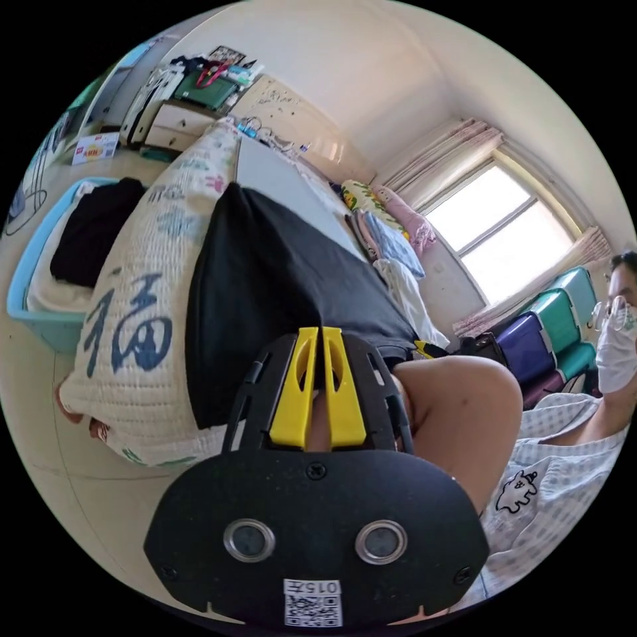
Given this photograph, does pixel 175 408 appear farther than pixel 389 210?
No

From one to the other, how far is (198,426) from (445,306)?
2276 millimetres

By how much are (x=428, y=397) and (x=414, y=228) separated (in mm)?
1871

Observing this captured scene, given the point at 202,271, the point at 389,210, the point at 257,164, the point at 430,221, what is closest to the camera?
the point at 202,271

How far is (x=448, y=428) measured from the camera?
0.19 metres

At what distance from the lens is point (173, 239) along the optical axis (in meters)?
0.17

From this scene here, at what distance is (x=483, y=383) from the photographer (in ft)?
0.63

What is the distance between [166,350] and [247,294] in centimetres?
11.4

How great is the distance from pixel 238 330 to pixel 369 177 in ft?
11.04

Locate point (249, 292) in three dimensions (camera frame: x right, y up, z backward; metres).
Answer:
(-0.088, 0.040, -0.215)

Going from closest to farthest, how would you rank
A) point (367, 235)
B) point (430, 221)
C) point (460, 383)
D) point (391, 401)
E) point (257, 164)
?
1. point (391, 401)
2. point (460, 383)
3. point (257, 164)
4. point (367, 235)
5. point (430, 221)

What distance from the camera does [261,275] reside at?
0.24 metres

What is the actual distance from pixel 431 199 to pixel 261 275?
2990 mm

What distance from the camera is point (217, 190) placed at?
302 millimetres

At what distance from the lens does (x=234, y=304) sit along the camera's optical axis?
0.19 metres

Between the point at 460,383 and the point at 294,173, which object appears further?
the point at 294,173

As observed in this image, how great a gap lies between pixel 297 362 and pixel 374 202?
219.5 centimetres

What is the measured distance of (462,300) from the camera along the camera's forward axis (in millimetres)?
1690

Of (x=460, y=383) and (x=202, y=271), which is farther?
(x=460, y=383)

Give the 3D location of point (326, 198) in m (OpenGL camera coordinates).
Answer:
(0.036, 0.957, -1.211)

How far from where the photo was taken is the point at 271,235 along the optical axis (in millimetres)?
251

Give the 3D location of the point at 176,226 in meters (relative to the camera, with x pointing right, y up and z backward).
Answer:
(-0.199, 0.135, -0.187)

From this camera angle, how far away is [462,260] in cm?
186.0
